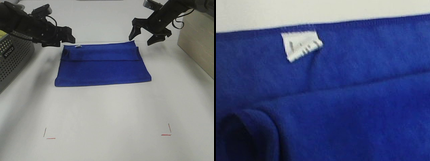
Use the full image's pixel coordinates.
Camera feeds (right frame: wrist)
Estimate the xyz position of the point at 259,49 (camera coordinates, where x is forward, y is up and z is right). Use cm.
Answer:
(22.7, 2.0, -4.2)

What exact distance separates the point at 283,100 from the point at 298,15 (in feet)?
0.221

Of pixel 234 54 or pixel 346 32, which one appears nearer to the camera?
pixel 234 54

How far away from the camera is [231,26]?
229mm

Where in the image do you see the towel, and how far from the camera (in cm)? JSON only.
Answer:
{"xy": [411, 133], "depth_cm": 23.7}

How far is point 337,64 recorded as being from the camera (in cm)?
24.1

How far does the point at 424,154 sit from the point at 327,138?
0.243ft

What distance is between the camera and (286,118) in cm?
21.3

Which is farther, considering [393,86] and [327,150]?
[393,86]

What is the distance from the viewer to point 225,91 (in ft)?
0.690

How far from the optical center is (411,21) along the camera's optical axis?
28.1 centimetres

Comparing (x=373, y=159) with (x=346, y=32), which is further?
(x=346, y=32)

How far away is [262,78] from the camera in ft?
0.722

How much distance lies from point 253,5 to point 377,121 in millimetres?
117

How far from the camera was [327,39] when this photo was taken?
0.247m

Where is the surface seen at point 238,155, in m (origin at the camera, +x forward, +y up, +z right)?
(0.198, -0.044, -0.049)

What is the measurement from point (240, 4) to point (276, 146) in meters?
0.101

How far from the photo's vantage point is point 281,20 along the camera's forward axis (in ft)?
0.794
